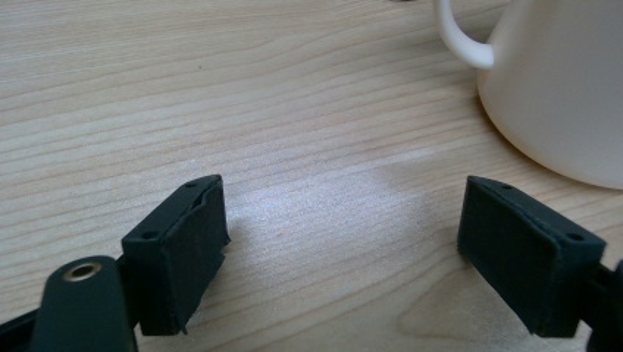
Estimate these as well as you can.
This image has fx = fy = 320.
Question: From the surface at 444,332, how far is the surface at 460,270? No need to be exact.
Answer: approx 2cm

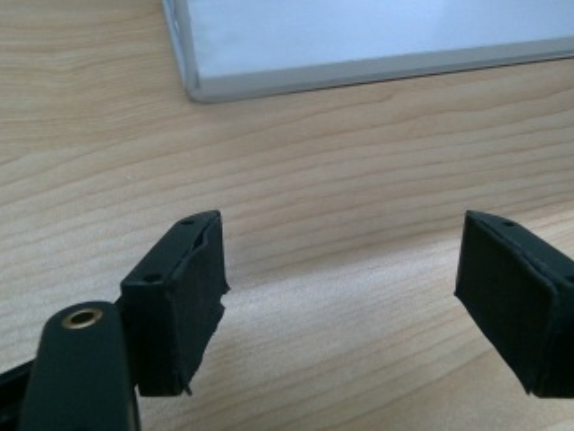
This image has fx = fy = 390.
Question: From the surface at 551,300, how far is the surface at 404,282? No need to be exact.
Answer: approx 7cm

